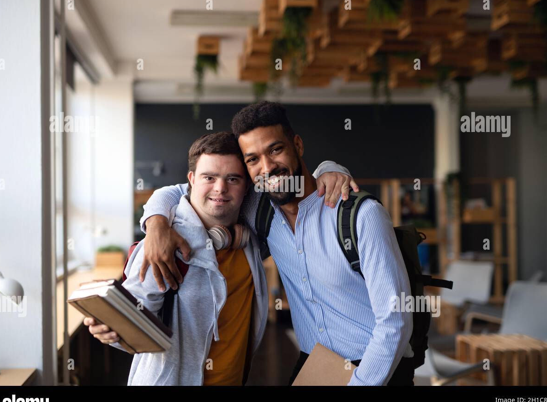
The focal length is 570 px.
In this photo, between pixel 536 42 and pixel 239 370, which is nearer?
pixel 239 370

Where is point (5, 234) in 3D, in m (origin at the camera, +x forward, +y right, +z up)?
(2.73, -1.27, -0.16)

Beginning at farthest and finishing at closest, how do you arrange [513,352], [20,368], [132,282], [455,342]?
[455,342] > [513,352] > [20,368] > [132,282]

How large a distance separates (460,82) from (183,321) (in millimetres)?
5930

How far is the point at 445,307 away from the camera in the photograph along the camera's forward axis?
23.2 feet

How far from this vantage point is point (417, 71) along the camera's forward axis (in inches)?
265

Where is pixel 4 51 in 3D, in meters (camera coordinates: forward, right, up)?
(2.71, -1.26, 0.70)

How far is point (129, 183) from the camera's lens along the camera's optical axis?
747 cm

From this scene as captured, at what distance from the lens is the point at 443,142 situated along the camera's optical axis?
9450mm

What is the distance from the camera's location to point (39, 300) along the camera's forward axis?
108 inches

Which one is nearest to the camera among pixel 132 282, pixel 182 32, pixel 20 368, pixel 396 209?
pixel 132 282

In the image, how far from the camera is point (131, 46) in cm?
687

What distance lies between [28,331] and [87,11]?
3635 millimetres

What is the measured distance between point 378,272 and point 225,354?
0.58 m

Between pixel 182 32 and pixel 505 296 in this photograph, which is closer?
pixel 182 32

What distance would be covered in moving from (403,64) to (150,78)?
11.3ft

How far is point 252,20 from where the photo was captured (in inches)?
230

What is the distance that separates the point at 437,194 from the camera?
9.02m

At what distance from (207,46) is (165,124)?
2866 mm

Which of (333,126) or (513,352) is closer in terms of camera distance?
(513,352)

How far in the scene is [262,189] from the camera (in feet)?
6.21

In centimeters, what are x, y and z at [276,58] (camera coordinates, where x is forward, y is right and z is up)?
(585, 3, 145)

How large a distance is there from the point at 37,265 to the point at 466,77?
569 cm
